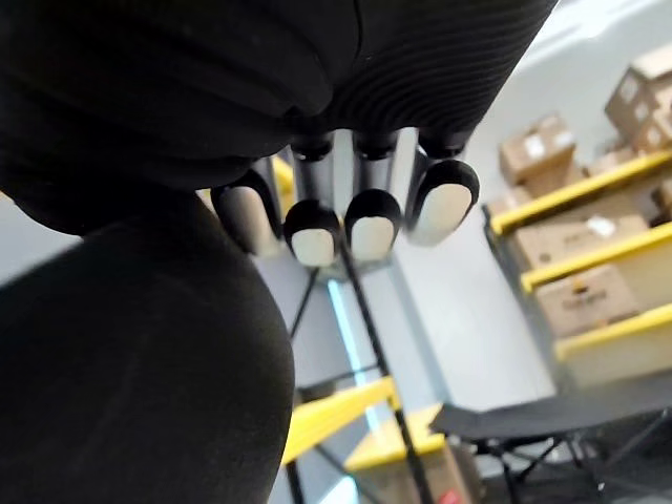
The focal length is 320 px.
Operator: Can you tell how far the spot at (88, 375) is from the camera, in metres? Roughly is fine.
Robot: 0.06
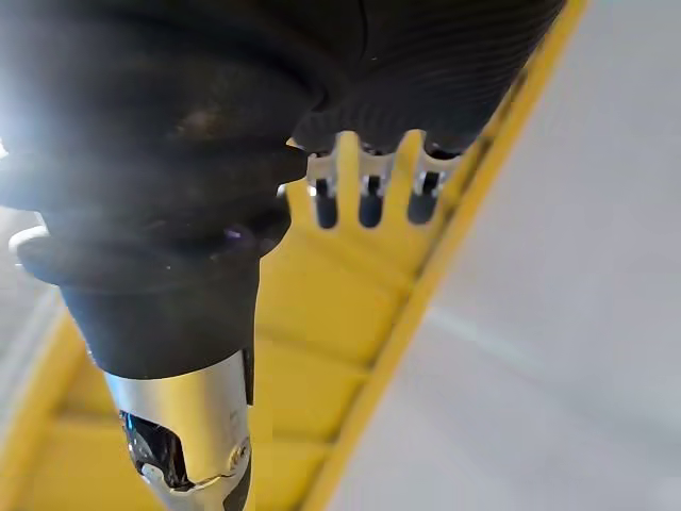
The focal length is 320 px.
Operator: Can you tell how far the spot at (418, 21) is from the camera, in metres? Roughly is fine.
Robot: 0.06
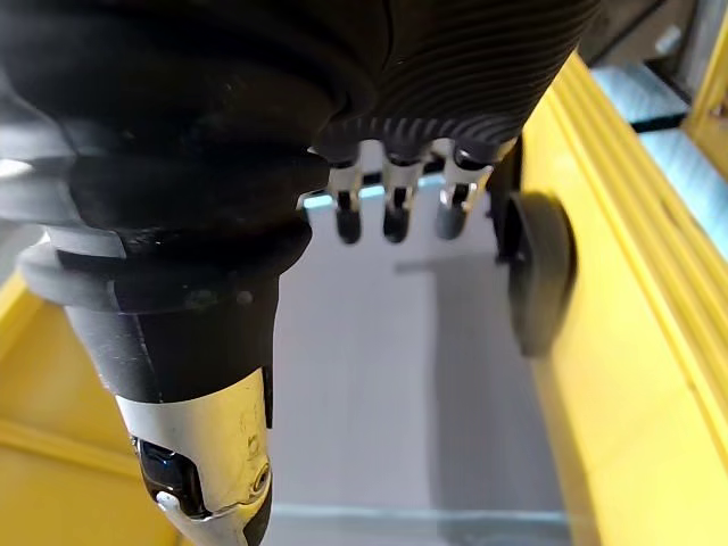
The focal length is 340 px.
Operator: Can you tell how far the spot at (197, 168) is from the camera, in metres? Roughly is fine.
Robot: 0.05
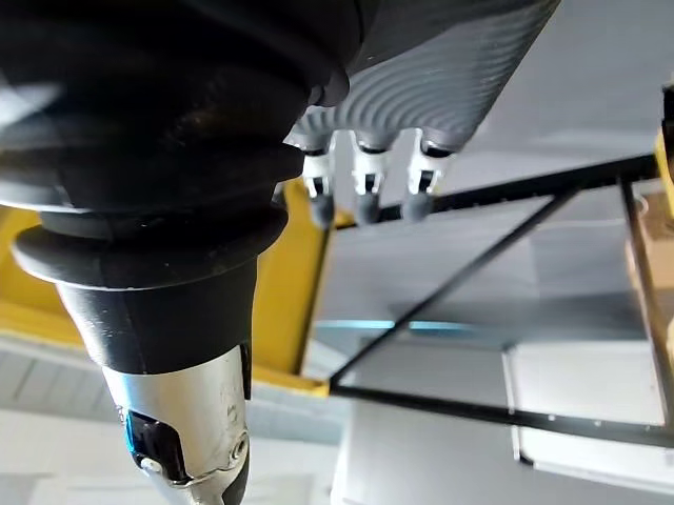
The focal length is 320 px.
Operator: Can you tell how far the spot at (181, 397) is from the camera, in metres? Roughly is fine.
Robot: 0.07
